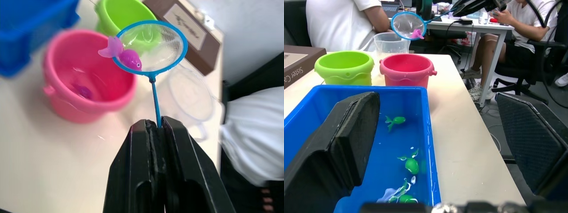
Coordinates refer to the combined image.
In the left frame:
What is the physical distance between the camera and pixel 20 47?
0.211m

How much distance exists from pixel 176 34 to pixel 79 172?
206 mm

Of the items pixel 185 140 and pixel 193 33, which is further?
pixel 193 33

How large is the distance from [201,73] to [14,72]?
433 millimetres

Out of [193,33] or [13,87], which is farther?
[193,33]

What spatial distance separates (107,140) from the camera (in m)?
0.266

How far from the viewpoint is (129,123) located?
0.974 feet

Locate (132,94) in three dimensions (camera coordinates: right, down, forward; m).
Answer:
(-0.012, -0.013, 0.220)

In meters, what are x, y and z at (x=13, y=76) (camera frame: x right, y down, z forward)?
(-0.175, -0.040, 0.235)

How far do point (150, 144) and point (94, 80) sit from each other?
0.743ft

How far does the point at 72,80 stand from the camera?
0.258m

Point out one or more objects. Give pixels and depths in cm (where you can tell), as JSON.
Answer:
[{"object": "pink fish", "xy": [124, 53], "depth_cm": 17.0}, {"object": "clear cup", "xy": [191, 95]}, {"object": "pink bucket", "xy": [84, 75], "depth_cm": 27.2}, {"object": "net", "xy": [151, 46]}]

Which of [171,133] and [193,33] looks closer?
[171,133]

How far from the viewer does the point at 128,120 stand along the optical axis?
29.8 cm

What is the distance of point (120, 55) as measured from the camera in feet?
0.561

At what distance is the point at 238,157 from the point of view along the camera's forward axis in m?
0.677

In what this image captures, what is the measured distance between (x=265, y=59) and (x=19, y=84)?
0.961m

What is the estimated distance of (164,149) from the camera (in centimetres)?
6.9
